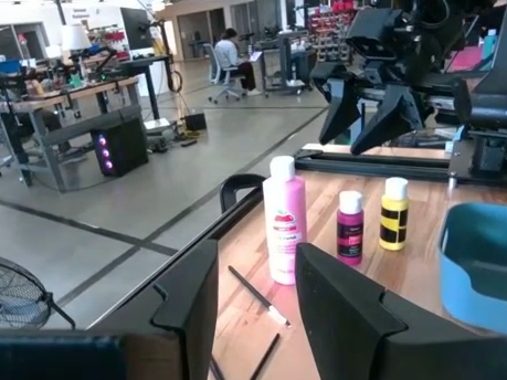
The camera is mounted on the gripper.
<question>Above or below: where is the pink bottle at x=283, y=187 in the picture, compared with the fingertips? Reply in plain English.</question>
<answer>The pink bottle at x=283, y=187 appears above the fingertips in the picture.</answer>
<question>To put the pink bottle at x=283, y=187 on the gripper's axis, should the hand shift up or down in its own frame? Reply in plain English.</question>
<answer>Shift down.</answer>
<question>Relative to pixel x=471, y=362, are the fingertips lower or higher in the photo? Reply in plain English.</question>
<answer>The fingertips are higher in the photo.</answer>
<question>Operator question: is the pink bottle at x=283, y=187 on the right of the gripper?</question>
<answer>yes</answer>
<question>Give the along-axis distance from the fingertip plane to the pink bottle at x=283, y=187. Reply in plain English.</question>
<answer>11.6 in along the approach axis.</answer>
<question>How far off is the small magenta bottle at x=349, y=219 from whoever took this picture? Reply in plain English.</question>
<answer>Approximately 17.8 in.</answer>
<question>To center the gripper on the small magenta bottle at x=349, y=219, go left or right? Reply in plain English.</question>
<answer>My answer: right.</answer>
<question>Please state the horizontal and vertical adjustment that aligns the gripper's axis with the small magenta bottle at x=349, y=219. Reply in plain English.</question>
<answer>Go 5.7 in right and 4.7 in down.</answer>
